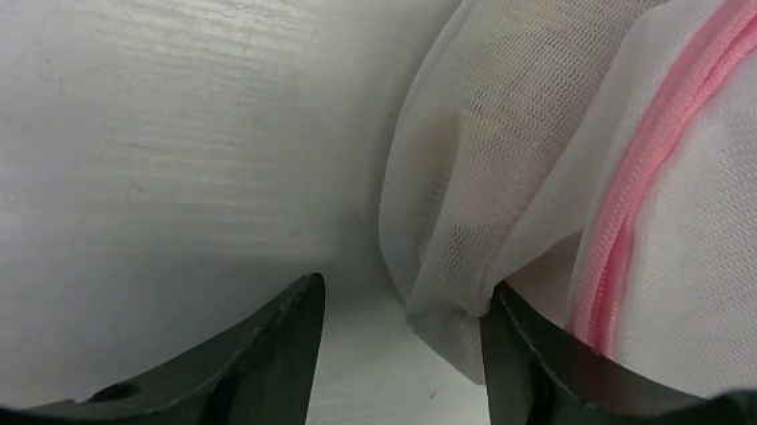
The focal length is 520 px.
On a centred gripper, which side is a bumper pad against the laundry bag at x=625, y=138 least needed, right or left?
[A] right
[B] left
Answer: [B]
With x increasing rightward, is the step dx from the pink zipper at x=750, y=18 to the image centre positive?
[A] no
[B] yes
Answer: [A]
